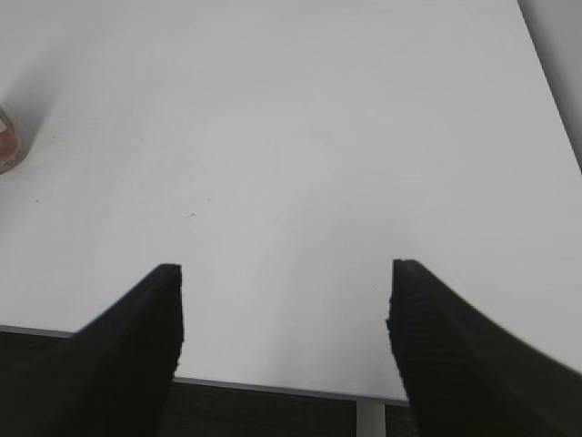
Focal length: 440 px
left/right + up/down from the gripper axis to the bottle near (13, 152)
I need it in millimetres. Move 239 mm left and 52 mm down.
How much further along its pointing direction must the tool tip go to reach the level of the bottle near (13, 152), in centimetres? It's 28.8 cm.
